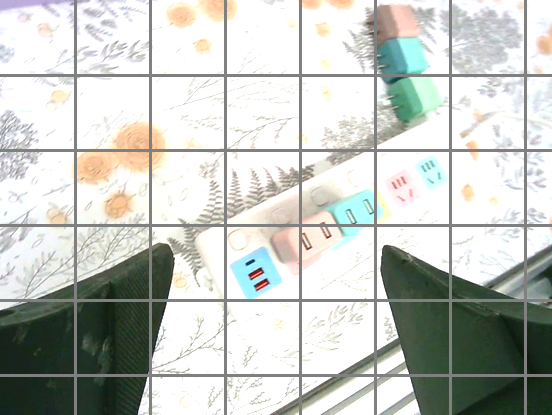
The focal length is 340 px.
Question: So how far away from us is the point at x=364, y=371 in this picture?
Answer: About 32 centimetres

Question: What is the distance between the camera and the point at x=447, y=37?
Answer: About 43 centimetres

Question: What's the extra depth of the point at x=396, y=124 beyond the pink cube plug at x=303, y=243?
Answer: About 14 centimetres

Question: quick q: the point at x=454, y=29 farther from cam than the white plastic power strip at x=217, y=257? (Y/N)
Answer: Y

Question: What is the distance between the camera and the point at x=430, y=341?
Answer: About 10 centimetres

